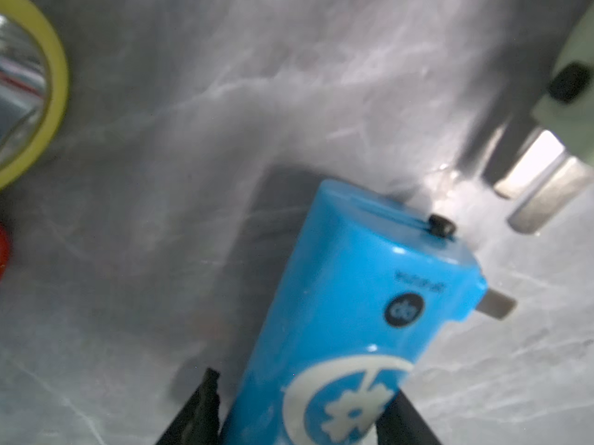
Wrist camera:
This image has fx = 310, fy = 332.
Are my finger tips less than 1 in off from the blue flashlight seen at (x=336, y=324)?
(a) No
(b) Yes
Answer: a
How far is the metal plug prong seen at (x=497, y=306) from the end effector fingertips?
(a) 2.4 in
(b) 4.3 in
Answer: a
